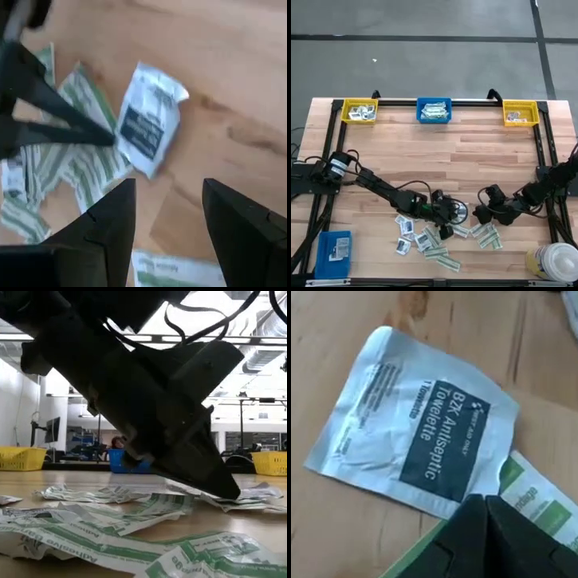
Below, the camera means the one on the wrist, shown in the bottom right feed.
Input: How wide is the white square wipe packet @ (413, 426), so I know how far to open the claw in inches? Leave out the unit.
Output: 2.1
Input: Find the distance between the white square wipe packet @ (413, 426) and the camera. (in inches) Leave out the unit.
Output: 4.4
